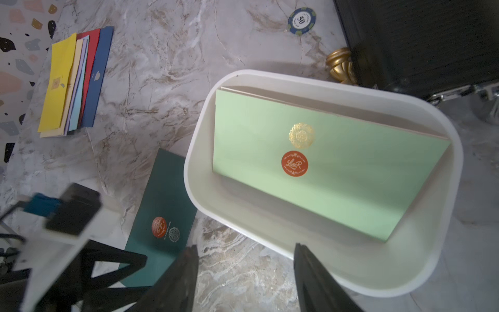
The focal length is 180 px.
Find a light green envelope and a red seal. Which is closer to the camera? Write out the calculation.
Light green envelope: pixel (371, 163), depth ~ 16.4 cm
Red seal: pixel (295, 163), depth ~ 19.9 cm
Depths: 16.4 < 19.9
Answer: light green envelope
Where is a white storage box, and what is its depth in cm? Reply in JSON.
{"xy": [380, 269], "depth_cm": 16.0}
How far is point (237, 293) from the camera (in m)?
0.23
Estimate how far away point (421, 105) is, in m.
0.15
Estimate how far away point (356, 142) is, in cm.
16.5
